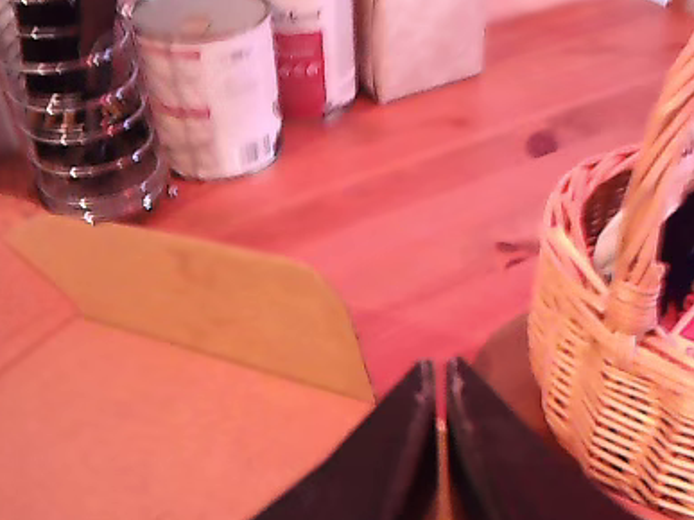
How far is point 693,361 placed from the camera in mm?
294

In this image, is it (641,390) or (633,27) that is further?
(633,27)

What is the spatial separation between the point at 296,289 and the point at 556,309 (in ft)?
0.374

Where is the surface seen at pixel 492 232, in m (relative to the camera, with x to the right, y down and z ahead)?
(0.101, -0.019, 0.560)

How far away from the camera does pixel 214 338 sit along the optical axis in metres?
0.410

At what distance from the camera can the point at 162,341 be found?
1.406 feet

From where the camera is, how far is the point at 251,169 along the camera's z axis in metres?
0.630

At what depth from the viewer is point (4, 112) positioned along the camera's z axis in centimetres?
65.6

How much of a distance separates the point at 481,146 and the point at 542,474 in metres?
0.579

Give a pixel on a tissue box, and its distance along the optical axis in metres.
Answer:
[427, 11], 0.678 metres

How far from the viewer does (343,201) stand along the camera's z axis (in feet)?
1.963

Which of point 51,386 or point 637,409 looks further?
point 51,386

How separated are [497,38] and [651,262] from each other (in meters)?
0.578

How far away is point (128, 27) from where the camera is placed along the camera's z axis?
580 mm

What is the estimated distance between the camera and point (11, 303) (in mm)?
455

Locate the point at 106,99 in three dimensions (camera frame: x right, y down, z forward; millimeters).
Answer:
(-163, -110, 564)

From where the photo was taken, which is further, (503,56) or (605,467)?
(503,56)

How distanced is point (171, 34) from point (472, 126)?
0.843 ft
